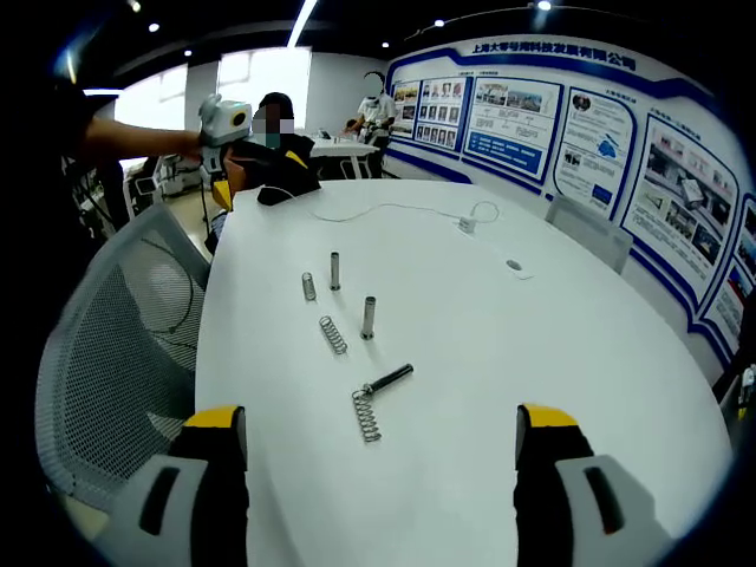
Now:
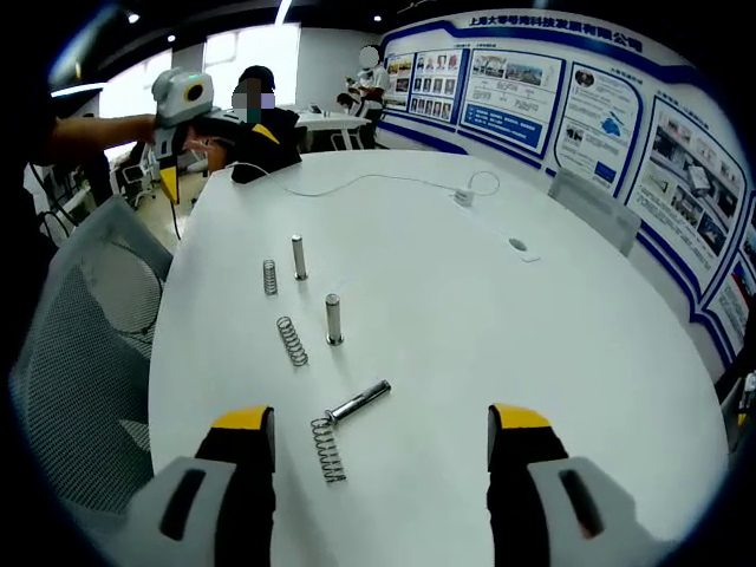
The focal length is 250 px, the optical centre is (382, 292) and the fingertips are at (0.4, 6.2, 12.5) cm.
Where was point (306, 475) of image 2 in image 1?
[347, 436]
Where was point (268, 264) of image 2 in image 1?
[306, 275]
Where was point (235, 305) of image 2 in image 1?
[279, 308]
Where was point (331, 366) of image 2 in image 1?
[365, 355]
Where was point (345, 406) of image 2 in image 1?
[379, 382]
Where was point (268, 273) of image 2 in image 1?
[307, 283]
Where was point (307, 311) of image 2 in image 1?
[343, 313]
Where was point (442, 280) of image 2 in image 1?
[451, 293]
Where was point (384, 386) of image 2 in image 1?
[408, 367]
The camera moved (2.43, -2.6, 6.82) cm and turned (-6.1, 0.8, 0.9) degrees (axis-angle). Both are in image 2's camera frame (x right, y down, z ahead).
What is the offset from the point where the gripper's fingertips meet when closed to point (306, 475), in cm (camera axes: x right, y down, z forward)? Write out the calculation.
Match in image 1: (347, 436)
Lens distortion: too large to triangulate
Depth by eye ≈ 14.4 cm
Right of the camera ≈ -5.7 cm
Down from the camera ≈ 13.7 cm
Offset = (right, down, depth) - fingertips = (-5.7, 13.7, 14.4) - (0.4, 6.2, 12.5) = (-6.1, 7.5, 1.9) cm
Would the fingertips close on that exact spot? no
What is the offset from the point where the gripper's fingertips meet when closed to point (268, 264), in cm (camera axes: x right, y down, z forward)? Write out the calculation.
Match in image 1: (306, 275)
Lens distortion: too large to triangulate
Depth by eye ≈ 29.4 cm
Right of the camera ≈ -14.5 cm
Down from the camera ≈ -3.7 cm
Offset = (right, down, depth) - fingertips = (-14.5, -3.7, 29.4) - (0.4, 6.2, 12.5) = (-14.9, -9.9, 16.9) cm
Would the fingertips close on that exact spot? no
